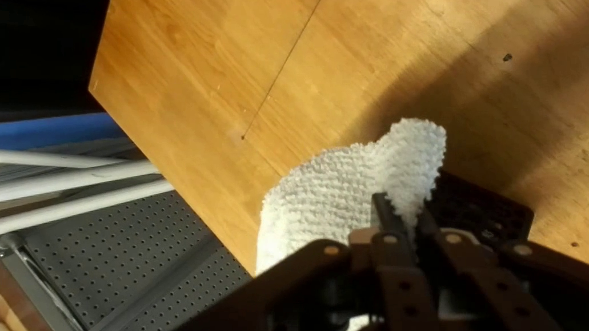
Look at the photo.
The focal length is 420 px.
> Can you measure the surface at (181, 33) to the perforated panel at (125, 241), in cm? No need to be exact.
About 76 cm
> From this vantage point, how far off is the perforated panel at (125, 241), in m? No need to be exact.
About 1.07 m
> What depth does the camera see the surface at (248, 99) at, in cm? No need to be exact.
About 43 cm
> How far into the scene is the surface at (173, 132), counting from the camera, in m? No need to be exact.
About 0.51 m
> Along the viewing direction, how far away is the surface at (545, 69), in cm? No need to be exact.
About 27 cm
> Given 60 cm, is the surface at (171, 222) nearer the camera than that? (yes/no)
No
